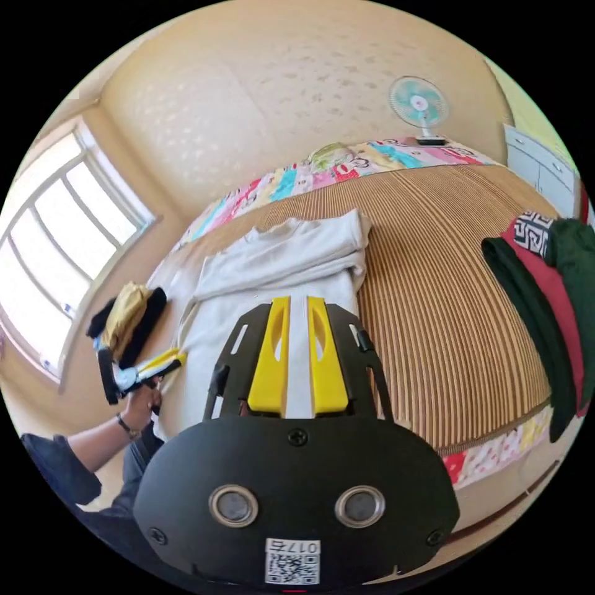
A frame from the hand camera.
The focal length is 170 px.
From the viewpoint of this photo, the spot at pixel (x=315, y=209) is 612 millimeters away.
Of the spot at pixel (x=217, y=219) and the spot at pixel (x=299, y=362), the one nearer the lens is the spot at pixel (x=299, y=362).
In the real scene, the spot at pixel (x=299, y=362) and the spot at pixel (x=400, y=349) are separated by 168 millimeters, point to point.
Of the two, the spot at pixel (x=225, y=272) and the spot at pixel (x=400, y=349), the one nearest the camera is the spot at pixel (x=400, y=349).
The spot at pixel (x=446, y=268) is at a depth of 275 millimeters.
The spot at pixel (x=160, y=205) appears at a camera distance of 1562 millimeters.
